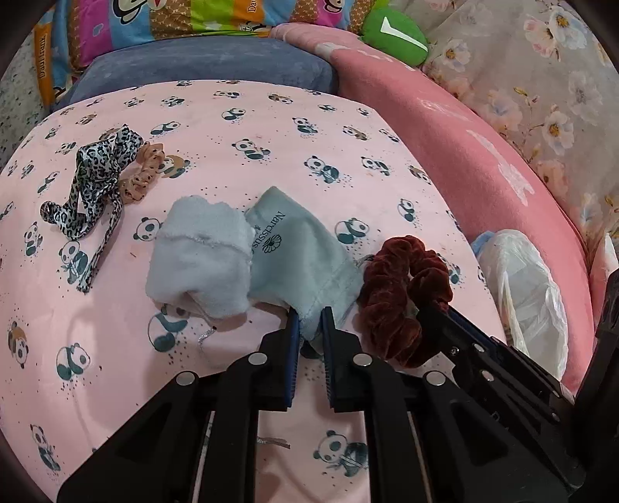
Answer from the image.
How far back from the lens is point (x=206, y=177)? [cm] Answer: About 17.3 cm.
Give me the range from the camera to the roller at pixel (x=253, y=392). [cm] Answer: I can't see the roller here.
is there a dark red velvet scrunchie here Answer: Yep.
Point to the pink panda cloth, then give the depth in cm. Answer: (x=271, y=128), 23.4 cm
the depth at point (x=237, y=446)? [cm] Answer: About 4.2 cm.
